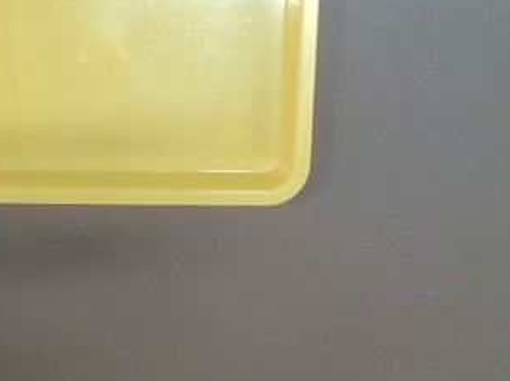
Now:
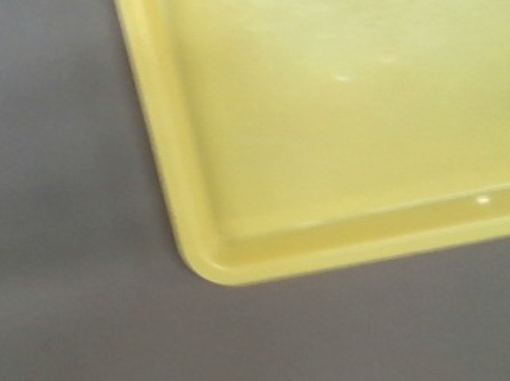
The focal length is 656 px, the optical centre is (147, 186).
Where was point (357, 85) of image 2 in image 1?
[96, 68]
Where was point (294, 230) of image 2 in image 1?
[33, 172]
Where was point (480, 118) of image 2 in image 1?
[181, 115]
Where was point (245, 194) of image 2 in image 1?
[0, 136]
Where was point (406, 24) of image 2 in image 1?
[137, 31]
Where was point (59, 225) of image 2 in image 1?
out of view
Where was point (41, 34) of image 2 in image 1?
out of view
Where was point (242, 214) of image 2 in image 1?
out of view
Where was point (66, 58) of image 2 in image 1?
out of view
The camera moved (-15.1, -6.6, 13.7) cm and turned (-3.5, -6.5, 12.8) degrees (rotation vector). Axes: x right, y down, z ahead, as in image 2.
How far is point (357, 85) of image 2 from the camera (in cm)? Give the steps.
Match in image 1: (96, 68)
Lens distortion: small
Without the rotation = (96, 68) rotated by (3.5, 6.5, -12.8) degrees = (140, 33)
Shift in x = 140 - 357 = -217 px
Pixels from centre = 140 - 147 = -7 px
Depth = (focal length * move right - pixels from centre * move ahead) / shift = (656 * (-15.1) - (-7) * 13.7) / (-217) = (-9905.6 - (-95.9)) / (-217) = -9809.7 / (-217) = 45.2 cm
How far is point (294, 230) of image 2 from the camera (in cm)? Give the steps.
Match in image 1: (33, 172)
Lens distortion: small
Without the rotation = (33, 172) rotated by (3.5, 6.5, -12.8) degrees = (103, 150)
Shift in x = 103 - 294 = -191 px
Pixels from centre = 103 - 147 = -44 px
Depth = (focal length * move right - pixels from centre * move ahead) / shift = (656 * (-15.1) - (-44) * 13.7) / (-191) = (-9905.6 - (-602.8)) / (-191) = -9302.8 / (-191) = 48.7 cm
